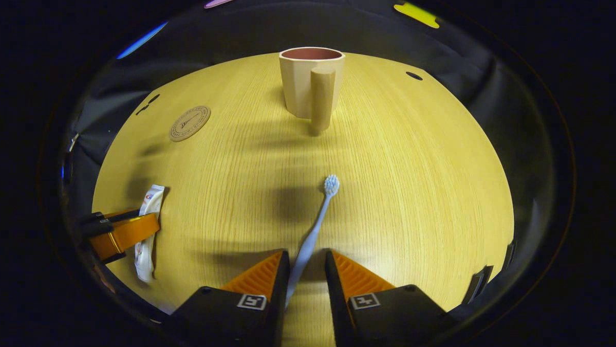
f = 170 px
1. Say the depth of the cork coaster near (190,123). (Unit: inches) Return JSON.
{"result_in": 9.3}
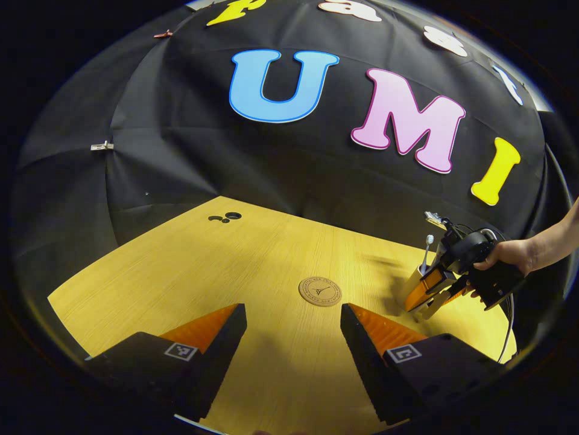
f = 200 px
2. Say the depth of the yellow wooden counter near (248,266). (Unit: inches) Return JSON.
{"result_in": 15.5}
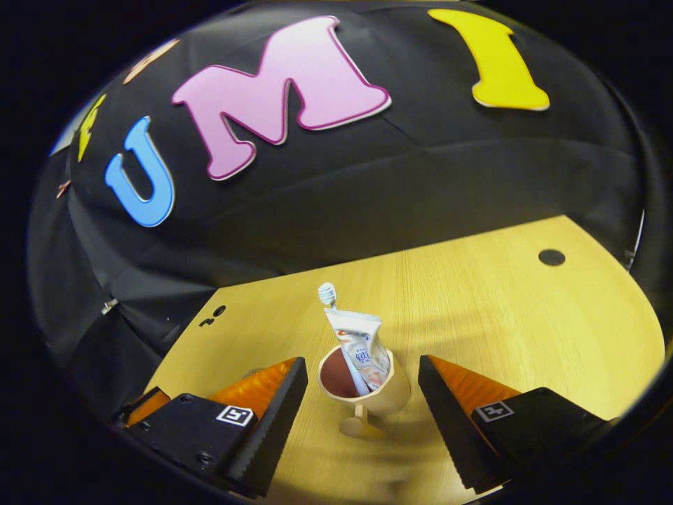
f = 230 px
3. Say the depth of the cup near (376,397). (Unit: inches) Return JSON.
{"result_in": 6.4}
